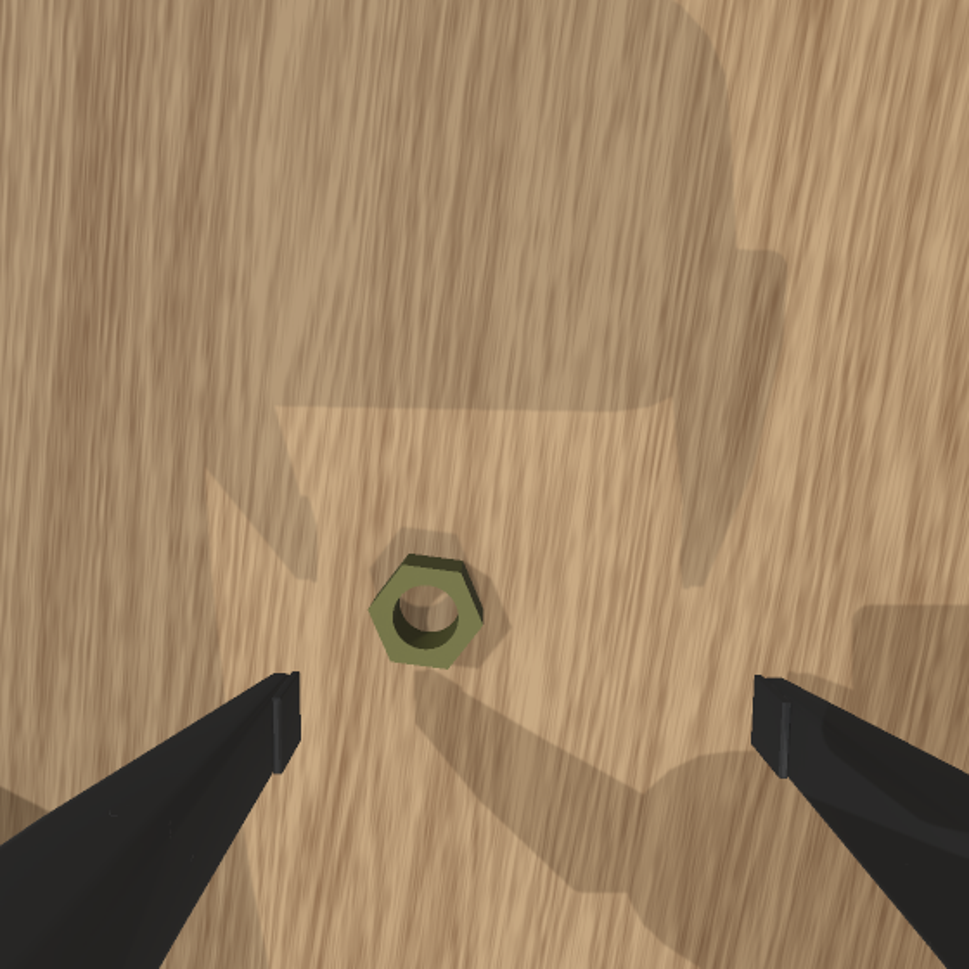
How far in the gripper's pointing direction does the nut lie beyond the fingertips? Roughly is fine.
Answer: 35 mm
Are my finger tips less than 140 mm off from the surface at (215, 552)? Yes or no?
Answer: yes
Is the fingertip distance to the surface at (765, 545) shorter than 40 mm? Yes or no?
Answer: no
How far does the nut sit to either side of the jaws? Roughly is fine.
Answer: left by 26 mm
How far away is the surface at (661, 658) from the hand's fingertips? Roughly is fine.
Answer: 59 mm
